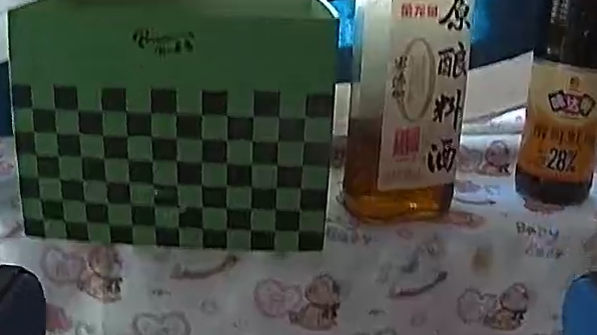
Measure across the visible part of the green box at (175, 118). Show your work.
Physical size ~ 17.3 cm
Endpoints: (12, 112), (332, 124)
Apparent size = sqrt((332 - 12)**2 + (124 - 112)**2) = 320 px
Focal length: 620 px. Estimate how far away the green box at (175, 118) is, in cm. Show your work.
Depth = focal length * physical size / apparent size = 620 * 17.3 / 320 = 33.5 cm
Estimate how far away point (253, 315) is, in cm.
35.9
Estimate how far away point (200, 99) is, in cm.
31.2
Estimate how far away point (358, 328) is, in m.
0.368
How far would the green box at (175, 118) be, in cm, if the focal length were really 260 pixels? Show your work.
Depth = focal length * physical size / apparent size = 260 * 17.3 / 320 = 14.1 cm
